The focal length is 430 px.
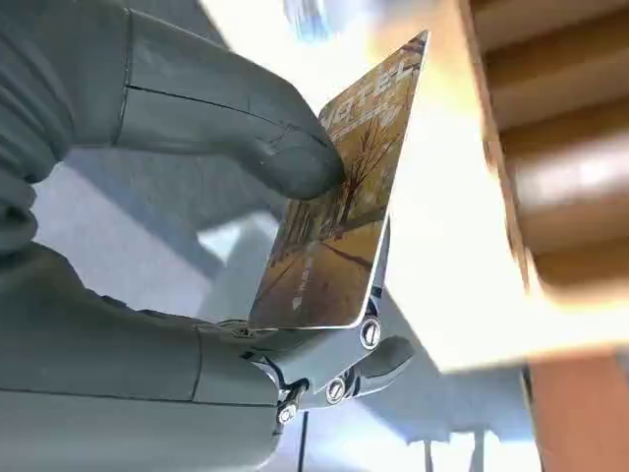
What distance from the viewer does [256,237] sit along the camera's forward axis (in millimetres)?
1432

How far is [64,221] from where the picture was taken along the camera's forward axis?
1603 millimetres

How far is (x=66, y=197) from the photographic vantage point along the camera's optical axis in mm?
1504

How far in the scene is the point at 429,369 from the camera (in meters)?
2.389

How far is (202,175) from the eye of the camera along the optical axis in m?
1.394

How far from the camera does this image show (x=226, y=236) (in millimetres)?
1566

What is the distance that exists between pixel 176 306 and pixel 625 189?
2.058 meters

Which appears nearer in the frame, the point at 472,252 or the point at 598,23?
the point at 598,23

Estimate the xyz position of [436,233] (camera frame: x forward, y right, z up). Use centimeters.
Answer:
(36.6, 10.6, 0.2)

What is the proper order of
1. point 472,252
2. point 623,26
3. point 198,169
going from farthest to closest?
point 198,169 → point 472,252 → point 623,26

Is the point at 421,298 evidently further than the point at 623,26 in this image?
Yes

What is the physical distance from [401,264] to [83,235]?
1.594 meters

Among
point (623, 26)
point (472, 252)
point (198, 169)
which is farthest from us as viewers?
point (198, 169)

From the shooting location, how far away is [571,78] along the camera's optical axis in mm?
149

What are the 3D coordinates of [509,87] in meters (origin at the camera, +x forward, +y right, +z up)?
(0.154, 0.072, 0.055)

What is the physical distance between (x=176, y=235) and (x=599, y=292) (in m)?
1.600

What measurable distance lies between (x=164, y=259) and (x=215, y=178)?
1.779 feet

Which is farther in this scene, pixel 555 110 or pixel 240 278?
pixel 240 278

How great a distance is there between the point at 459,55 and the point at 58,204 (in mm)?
1628

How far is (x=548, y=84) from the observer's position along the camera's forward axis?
0.151 metres

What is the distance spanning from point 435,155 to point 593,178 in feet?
0.468

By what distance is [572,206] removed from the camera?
0.564 ft

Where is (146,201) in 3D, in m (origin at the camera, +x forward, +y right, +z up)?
(1.501, -0.585, 0.122)
